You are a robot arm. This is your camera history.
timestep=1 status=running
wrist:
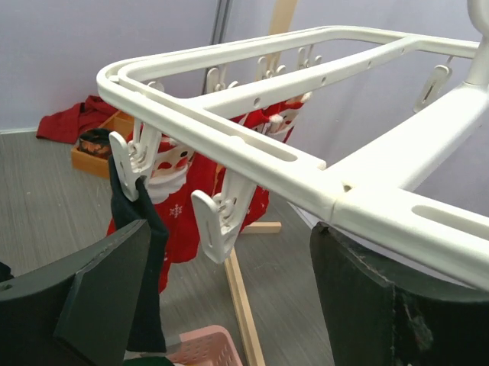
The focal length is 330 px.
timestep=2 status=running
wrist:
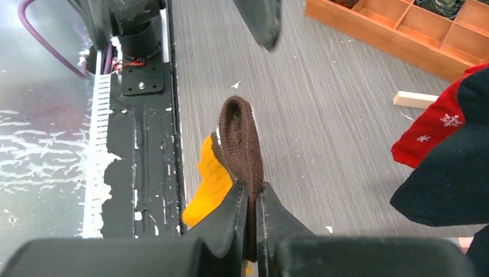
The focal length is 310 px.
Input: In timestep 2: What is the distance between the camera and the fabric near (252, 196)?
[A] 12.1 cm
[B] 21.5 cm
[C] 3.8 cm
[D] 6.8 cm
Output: [A] 12.1 cm
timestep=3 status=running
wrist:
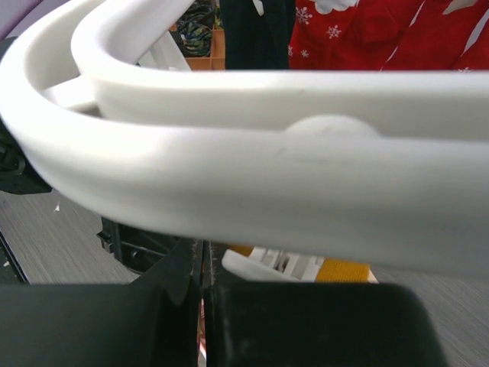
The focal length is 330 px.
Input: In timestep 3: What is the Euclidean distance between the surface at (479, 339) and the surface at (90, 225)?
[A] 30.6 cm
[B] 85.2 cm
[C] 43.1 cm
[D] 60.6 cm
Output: [D] 60.6 cm
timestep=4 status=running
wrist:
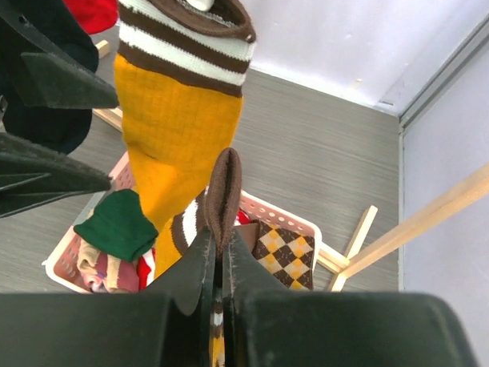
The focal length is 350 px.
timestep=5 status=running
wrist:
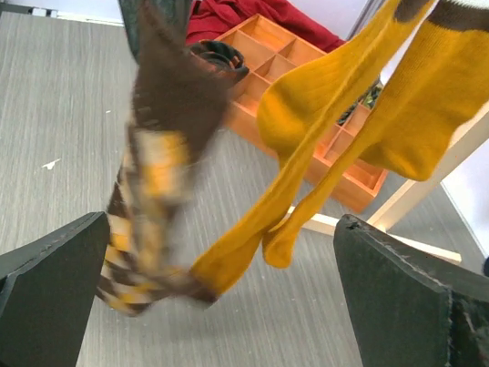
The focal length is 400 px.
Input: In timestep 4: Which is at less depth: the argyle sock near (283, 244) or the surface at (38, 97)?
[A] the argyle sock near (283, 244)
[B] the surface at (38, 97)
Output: [B] the surface at (38, 97)
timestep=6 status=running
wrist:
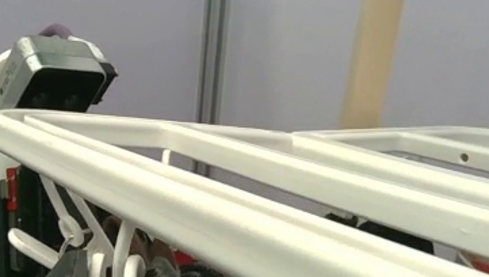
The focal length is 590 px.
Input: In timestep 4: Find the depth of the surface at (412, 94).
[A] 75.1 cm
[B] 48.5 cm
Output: [A] 75.1 cm
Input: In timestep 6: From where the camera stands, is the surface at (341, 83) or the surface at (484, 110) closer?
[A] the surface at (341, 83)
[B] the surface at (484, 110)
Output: [B] the surface at (484, 110)
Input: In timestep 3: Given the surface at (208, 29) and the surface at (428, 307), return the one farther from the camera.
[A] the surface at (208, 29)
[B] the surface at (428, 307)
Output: [A] the surface at (208, 29)
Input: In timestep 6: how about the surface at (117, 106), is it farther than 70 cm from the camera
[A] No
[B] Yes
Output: [B] Yes
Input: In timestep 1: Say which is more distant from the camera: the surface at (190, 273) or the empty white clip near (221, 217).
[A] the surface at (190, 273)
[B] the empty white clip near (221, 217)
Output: [A] the surface at (190, 273)
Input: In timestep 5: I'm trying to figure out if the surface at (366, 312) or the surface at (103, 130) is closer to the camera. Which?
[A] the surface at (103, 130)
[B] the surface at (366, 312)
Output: [B] the surface at (366, 312)
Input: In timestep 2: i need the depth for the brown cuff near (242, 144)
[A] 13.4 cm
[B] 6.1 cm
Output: [A] 13.4 cm
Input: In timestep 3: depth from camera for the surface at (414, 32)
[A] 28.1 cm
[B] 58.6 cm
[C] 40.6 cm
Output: [C] 40.6 cm
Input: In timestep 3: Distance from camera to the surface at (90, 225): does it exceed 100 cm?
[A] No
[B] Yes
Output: [A] No
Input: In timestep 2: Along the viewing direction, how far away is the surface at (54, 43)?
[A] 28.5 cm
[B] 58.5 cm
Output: [B] 58.5 cm
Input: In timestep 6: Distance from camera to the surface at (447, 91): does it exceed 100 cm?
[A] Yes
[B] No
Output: [B] No
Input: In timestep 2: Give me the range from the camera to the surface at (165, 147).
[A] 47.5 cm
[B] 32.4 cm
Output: [A] 47.5 cm
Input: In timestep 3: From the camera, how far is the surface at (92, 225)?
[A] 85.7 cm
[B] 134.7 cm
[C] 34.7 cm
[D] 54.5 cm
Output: [D] 54.5 cm
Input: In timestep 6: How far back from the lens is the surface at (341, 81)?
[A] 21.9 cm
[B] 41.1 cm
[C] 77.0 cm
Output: [C] 77.0 cm
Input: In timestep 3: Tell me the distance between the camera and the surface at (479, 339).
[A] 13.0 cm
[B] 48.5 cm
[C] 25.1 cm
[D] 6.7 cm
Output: [B] 48.5 cm
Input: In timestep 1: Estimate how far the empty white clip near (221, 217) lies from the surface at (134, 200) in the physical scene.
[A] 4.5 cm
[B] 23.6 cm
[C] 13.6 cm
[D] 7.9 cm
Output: [D] 7.9 cm
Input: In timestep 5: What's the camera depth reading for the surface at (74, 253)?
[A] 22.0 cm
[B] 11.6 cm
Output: [B] 11.6 cm
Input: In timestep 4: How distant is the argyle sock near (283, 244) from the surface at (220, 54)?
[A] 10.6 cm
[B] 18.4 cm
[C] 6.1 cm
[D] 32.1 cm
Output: [D] 32.1 cm
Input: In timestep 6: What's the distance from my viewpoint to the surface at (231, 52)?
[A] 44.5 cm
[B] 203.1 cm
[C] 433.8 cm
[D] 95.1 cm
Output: [D] 95.1 cm
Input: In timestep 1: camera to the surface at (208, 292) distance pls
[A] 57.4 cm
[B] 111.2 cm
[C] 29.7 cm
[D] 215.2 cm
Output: [A] 57.4 cm
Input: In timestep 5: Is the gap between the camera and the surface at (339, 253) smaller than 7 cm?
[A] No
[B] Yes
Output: [A] No
